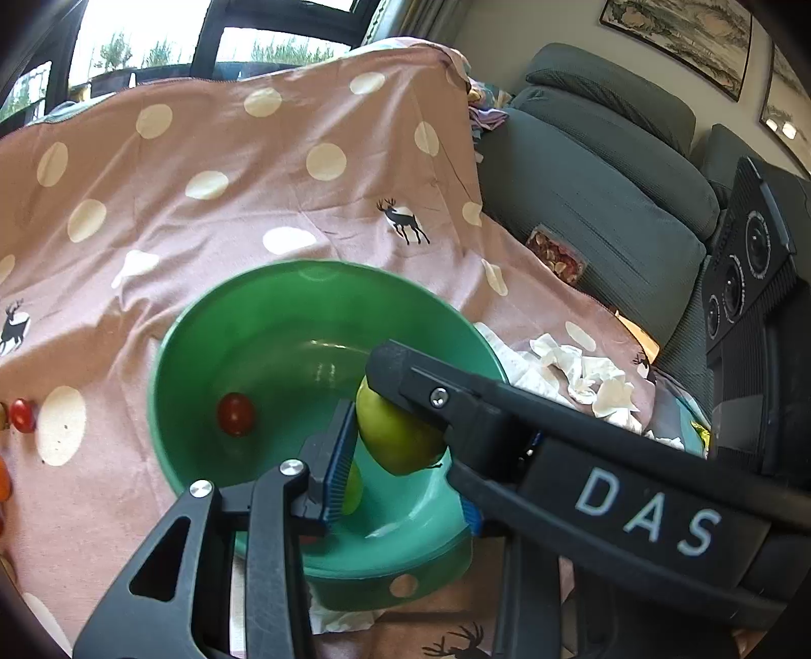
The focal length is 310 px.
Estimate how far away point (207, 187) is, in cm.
34.0
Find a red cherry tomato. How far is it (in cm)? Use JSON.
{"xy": [234, 410], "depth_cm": 16.8}
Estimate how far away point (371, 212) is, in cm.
45.4
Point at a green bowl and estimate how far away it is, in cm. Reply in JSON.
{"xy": [288, 335], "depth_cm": 22.9}
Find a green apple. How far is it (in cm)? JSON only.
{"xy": [404, 444], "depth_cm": 9.7}
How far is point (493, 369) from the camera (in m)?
0.19
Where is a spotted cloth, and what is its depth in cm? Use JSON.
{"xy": [390, 172], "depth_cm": 46.5}
